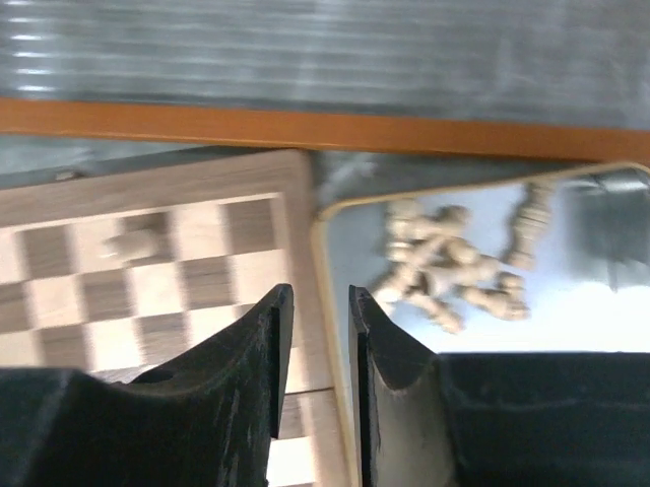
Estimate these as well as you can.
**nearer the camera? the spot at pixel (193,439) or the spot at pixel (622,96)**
the spot at pixel (193,439)

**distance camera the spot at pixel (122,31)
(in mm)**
274 mm

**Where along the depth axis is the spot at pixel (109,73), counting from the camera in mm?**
277 mm

